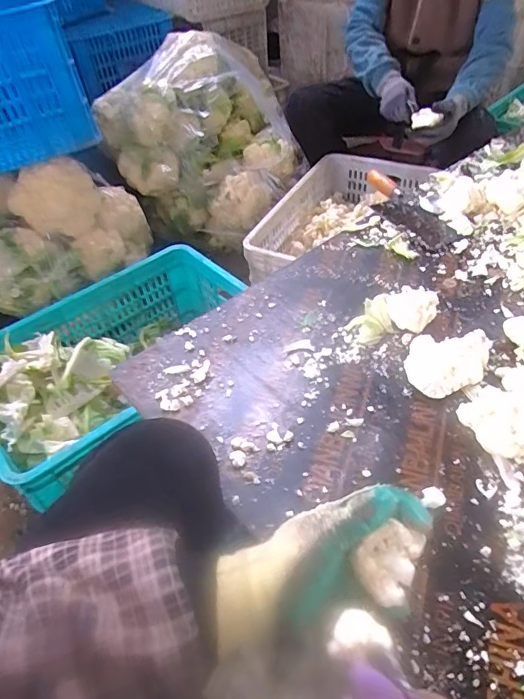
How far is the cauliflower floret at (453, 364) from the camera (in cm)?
62.1
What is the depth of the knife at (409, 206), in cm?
88.4
